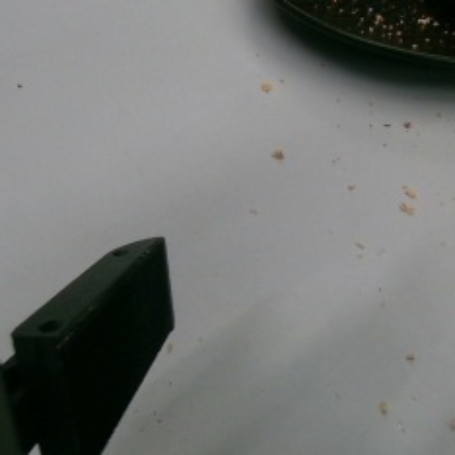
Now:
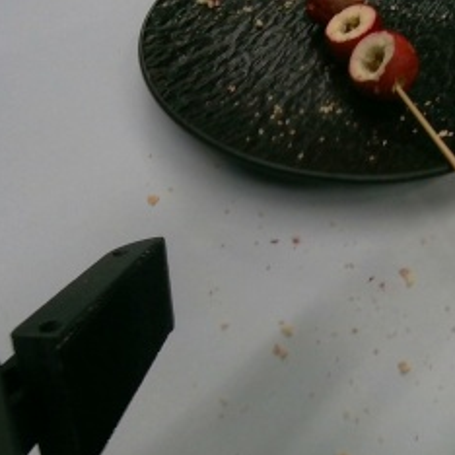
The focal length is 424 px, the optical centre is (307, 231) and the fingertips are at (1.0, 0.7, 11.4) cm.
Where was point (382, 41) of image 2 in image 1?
out of view
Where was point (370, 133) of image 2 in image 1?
out of view
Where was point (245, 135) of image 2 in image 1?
[355, 29]
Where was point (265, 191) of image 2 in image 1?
[373, 87]
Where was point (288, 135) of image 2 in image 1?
[395, 35]
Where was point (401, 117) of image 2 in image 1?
out of view
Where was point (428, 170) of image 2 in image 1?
out of view
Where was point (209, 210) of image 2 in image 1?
[321, 98]
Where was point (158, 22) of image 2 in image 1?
out of view
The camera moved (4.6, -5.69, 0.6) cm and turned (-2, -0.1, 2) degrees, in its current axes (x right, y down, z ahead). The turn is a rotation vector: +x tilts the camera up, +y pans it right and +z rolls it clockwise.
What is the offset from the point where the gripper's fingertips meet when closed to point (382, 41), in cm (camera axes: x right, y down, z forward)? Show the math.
Same point in image 1: out of view, so can't triangulate
Estimated depth ≈ 19.1 cm
Right of the camera = (x − centre x) × depth ÷ focal length = (382 − 307) × 19.1 ÷ 424 = 3.4 cm
Down from the camera = (y − centre y) × depth ÷ focal length = (41 − 231) × 19.1 ÷ 424 = -8.6 cm
Offset = (right, down, depth) − fingertips = (3.4, -8.6, 19.1) − (1.0, 0.7, 11.4) = (2.4, -9.3, 7.7) cm
Between the fingers? no
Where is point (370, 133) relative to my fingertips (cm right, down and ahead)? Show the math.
Same point in image 1: out of view, so can't triangulate
Estimated depth ≈ 19.2 cm
Right of the camera = (x − centre x) × depth ÷ focal length = (370 − 307) × 19.2 ÷ 424 = 2.9 cm
Down from the camera = (y − centre y) × depth ÷ focal length = (133 − 231) × 19.2 ÷ 424 = -4.4 cm
Offset = (right, down, depth) − fingertips = (2.9, -4.4, 19.2) − (1.0, 0.7, 11.4) = (1.9, -5.1, 7.8) cm
Between the fingers? no
